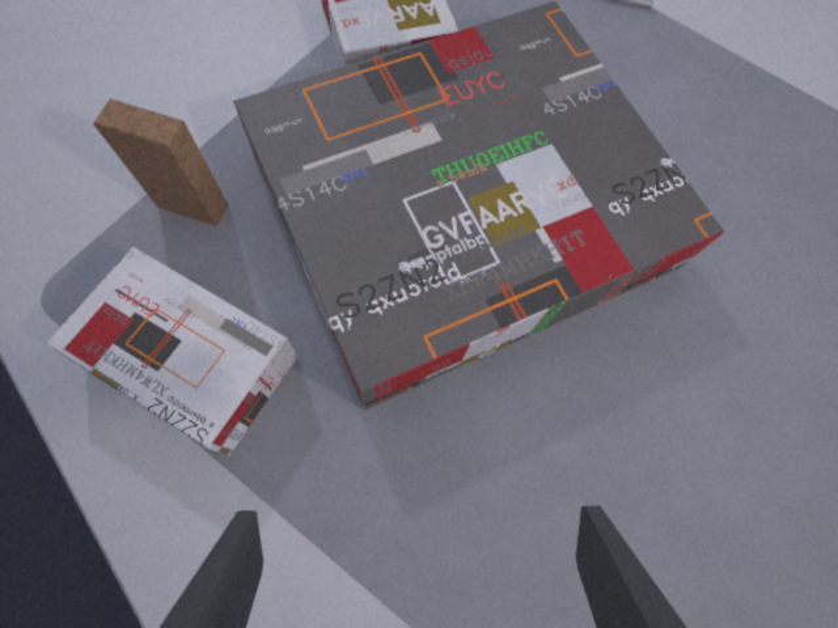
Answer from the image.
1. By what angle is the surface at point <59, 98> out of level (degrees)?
0
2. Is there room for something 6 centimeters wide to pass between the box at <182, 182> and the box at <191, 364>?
No
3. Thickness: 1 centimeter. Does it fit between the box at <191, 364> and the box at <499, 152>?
Yes
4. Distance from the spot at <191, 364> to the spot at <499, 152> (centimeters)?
19
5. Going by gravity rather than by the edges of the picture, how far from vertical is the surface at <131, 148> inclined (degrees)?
0
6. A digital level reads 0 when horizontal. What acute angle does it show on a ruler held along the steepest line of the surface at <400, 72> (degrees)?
0
